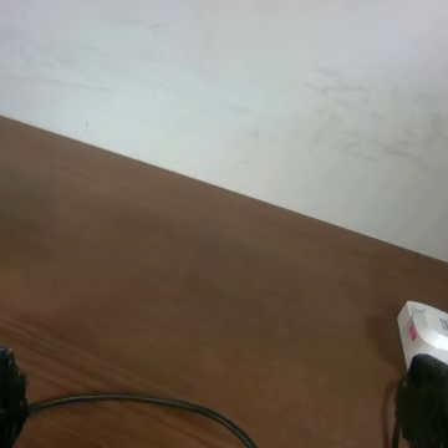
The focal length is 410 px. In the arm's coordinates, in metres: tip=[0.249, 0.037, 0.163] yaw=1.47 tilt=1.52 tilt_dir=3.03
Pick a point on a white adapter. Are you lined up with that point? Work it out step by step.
White adapter: at (436, 336)
Spot straight below the gripper: below the image
Error right in the image ≈ 0.214 m
Error up in the image ≈ 0.187 m
Image right, in the arm's axes = (cos(yaw), sin(yaw)) = (cos(1.47), sin(1.47)) = (0.101, 0.995)
Image up, in the arm's axes = (-sin(yaw), cos(yaw)) = (-0.995, 0.101)
Move = error right × image right + error up × image up = 0.214 × (0.101, 0.995) + 0.187 × (-0.995, 0.101) = (-0.164, 0.232) m
Goal = tip + move = (0.249, 0.037) + (-0.164, 0.232) = (0.085, 0.269) m
Length of the move = √((-0.164)² + 0.232²) = 0.284 m
Lined up (within 0.02 m)? 0.284 ≥ 0.02, so no
